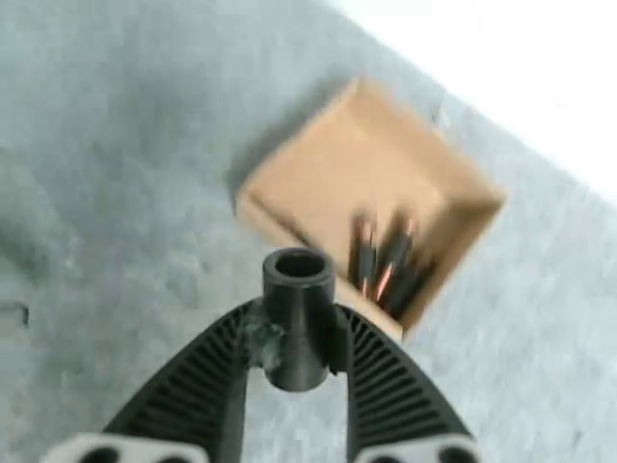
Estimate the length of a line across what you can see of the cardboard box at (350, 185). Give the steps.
True size ≈ 15.5 cm
Edges: (293, 137), (452, 270)
Size in the image = √((452 - 293)² + (270 - 137)²) = 207 px
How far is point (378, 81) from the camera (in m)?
0.416
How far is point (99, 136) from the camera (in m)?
0.345
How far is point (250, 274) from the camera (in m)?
0.337
